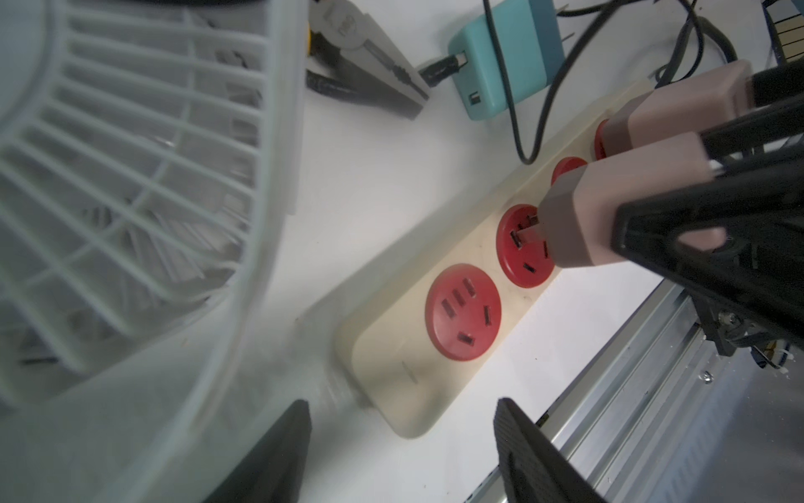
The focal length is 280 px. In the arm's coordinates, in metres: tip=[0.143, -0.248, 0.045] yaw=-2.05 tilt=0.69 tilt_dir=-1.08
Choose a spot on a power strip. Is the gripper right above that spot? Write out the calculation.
Power strip: pixel (392, 361)
Going straight down, the gripper lands at: (391, 398)
Gap right in the image: about 0.001 m
Gap up in the image: about 0.012 m
Image right, in the arm's axes = (cos(yaw), sin(yaw)) = (cos(-2.05), sin(-2.05)) = (-0.461, -0.887)
Image up, in the arm's axes = (-sin(yaw), cos(yaw)) = (0.887, -0.461)
Move = gap right * image right + gap up * image up = 0.001 * (-0.461, -0.887) + 0.012 * (0.887, -0.461) = (0.010, -0.006) m
New position = tip + move = (0.143, -0.248) + (0.010, -0.006) = (0.153, -0.254) m
Length of the move = sqrt(0.010^2 + (-0.006)^2) = 0.012 m
Lined up (within 0.02 m)? 0.012 < 0.02, so yes
